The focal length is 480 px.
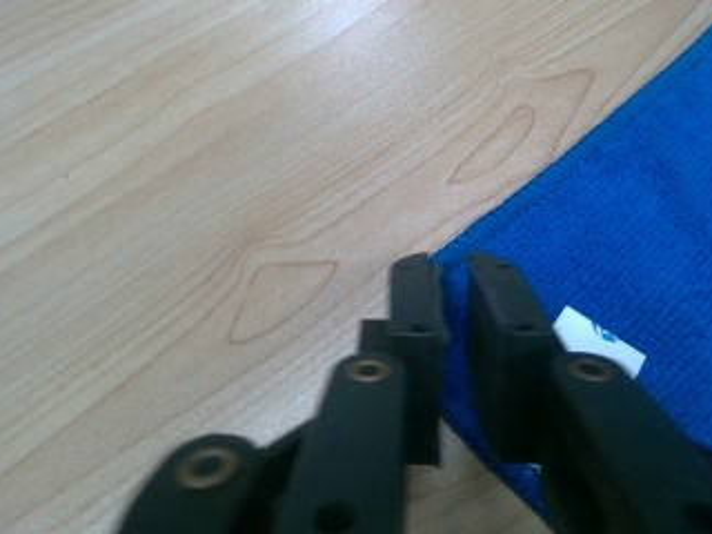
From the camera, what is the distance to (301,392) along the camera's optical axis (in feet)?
0.356

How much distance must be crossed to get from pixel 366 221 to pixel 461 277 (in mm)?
35

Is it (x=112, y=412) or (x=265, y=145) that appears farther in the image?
(x=265, y=145)

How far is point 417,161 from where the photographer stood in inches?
5.20

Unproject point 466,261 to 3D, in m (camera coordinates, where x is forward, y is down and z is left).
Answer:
(0.102, -0.001, -0.024)

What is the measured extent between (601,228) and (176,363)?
10.1 cm

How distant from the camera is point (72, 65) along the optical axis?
15.5 cm

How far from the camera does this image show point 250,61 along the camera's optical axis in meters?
0.152

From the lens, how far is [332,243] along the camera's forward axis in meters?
0.123

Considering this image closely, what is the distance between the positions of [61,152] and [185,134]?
0.034m

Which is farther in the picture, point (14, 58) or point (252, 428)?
point (14, 58)

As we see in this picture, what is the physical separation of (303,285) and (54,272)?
0.062 meters

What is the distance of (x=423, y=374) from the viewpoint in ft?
0.244

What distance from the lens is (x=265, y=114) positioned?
142 mm

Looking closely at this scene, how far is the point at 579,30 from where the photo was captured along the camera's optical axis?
0.149m

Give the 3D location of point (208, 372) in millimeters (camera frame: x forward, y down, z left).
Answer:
(112, 24, 33)

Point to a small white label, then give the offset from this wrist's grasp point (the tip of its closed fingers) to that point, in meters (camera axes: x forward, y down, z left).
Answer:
[597,339], offset (-0.020, 0.008, -0.028)
